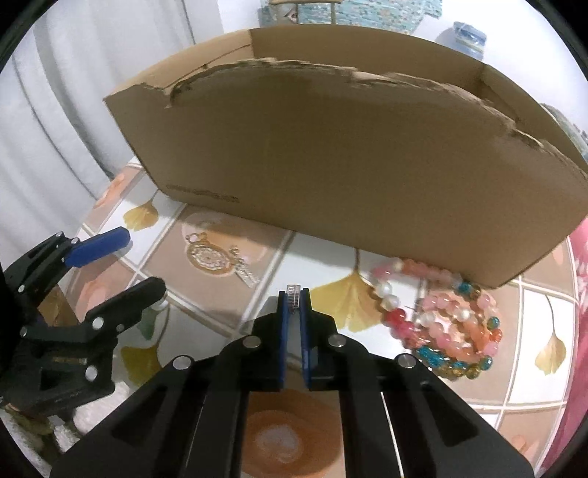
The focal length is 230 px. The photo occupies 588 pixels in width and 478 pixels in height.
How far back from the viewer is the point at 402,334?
0.112 meters

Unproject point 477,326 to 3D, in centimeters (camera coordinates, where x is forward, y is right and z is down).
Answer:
(10.1, 12.0, 6.1)

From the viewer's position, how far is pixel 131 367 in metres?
0.107

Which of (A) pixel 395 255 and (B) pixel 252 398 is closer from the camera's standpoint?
(B) pixel 252 398

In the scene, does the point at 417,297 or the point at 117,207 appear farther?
the point at 117,207

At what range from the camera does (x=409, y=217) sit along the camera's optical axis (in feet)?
0.345

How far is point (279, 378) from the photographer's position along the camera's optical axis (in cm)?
5.8

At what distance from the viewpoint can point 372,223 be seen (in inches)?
4.74

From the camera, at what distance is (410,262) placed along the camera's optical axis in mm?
133

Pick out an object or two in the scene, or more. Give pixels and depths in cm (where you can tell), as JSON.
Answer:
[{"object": "gold filigree pendant", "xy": [208, 256], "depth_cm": 15.1}, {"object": "patterned tablecloth", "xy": [221, 305], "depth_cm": 13.1}, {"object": "cardboard box", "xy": [331, 166]}, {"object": "small silvery rectangular charm", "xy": [293, 291], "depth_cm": 12.6}]

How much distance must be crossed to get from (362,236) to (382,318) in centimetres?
5.3

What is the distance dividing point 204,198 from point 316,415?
0.548 ft

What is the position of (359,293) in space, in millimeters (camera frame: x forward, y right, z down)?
(130, 39, 36)

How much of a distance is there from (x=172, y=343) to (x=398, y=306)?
0.488ft

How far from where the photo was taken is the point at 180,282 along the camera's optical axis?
14.1 cm

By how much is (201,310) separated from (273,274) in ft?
0.176

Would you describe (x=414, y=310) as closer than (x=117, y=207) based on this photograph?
Yes

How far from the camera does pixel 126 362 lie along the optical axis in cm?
10.8
